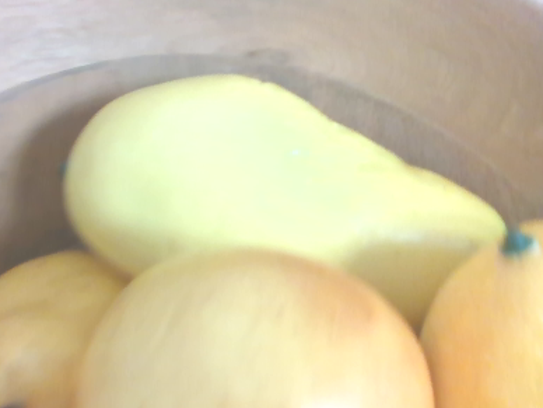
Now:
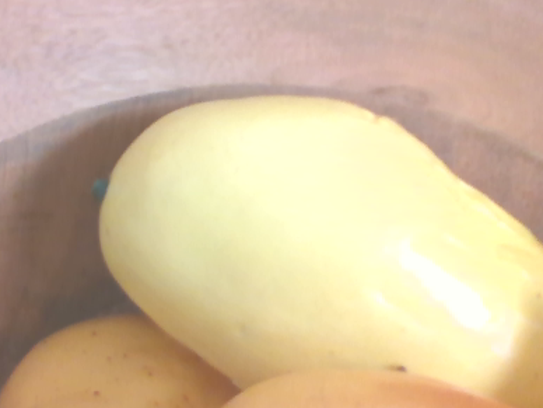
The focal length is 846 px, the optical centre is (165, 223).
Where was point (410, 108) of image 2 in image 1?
[275, 66]
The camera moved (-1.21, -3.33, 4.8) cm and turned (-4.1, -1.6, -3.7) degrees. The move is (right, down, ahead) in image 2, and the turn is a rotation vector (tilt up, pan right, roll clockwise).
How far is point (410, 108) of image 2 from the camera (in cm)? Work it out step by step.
In image 1: (275, 66)
Lens distortion: small
Corrected for the turn = (275, 66) rotated by (4.1, 1.6, 3.7) degrees = (313, 10)
Disparity in y = 10 − 108 = -98 px
Pixels from centre = 10 − 223 = -213 px
Depth = (focal length × move down − pixels from centre × move ahead) / disparity = (846 × (-3.33) − (-213) × 4.8) / (-98) = (-2817.18 − (-1022.4)) / (-98) = -1794.78 / (-98) = 18.3 cm
